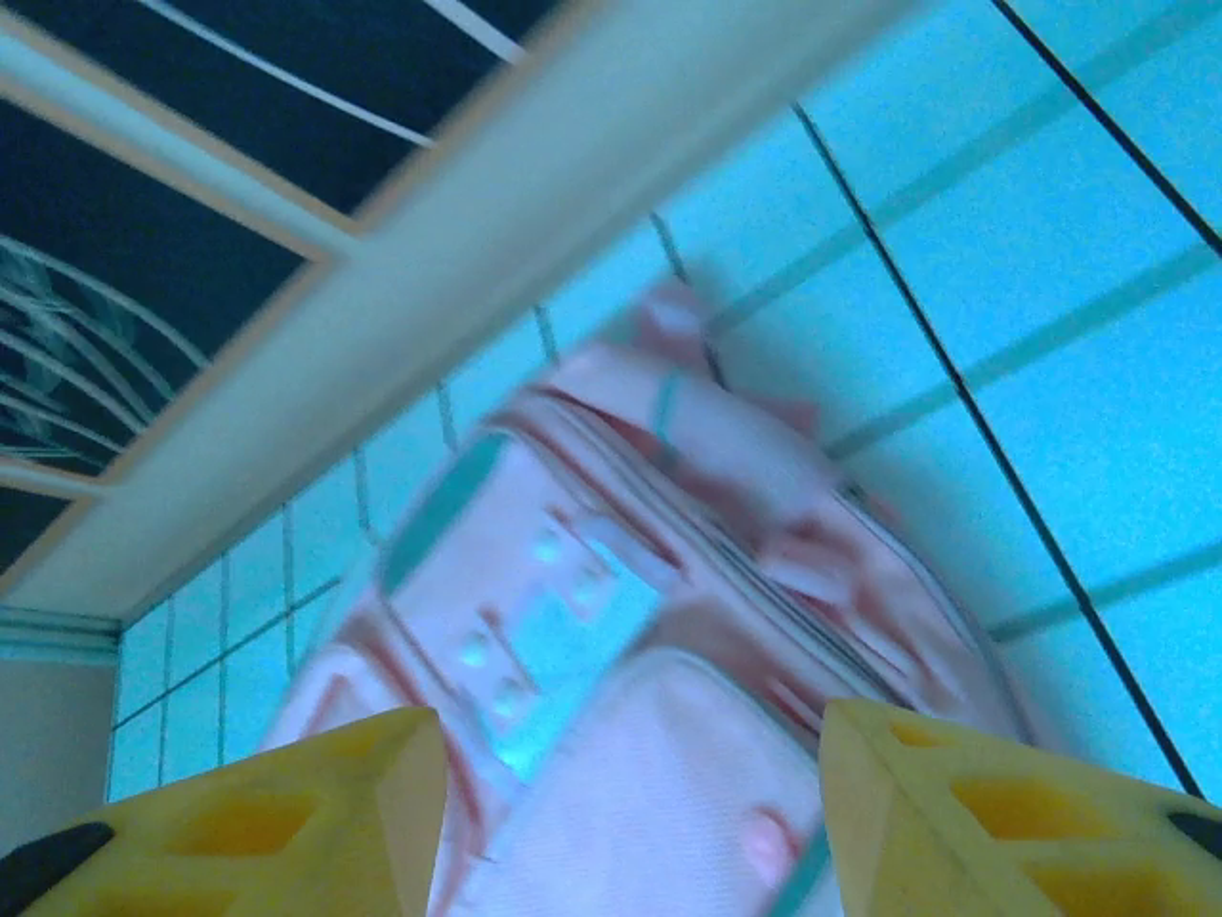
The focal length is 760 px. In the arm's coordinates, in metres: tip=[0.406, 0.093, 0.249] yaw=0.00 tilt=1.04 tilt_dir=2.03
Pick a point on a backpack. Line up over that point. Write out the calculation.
Backpack: at (631, 597)
Spot straight below the gripper: (1035, 773)
Offset right in the image ~ -0.118 m
Offset up in the image ~ 0.070 m
Image right, in the arm's axes = (cos(yaw), sin(yaw)) = (cos(0.00), sin(0.00)) = (1.000, 0.000)
Image up, in the arm's axes = (-sin(yaw), cos(yaw)) = (0.000, 1.000)
Move = offset right * image right + offset up * image up = -0.118 * (1.000, 0.000) + 0.070 * (0.000, 1.000) = (-0.118, 0.070) m
New position = tip + move = (0.406, 0.093) + (-0.118, 0.070) = (0.288, 0.163) m
Length of the move = sqrt((-0.118)**2 + 0.070**2) = 0.137 m
Already lined up (within 0.02 m)? 0.137 >= 0.02, so no
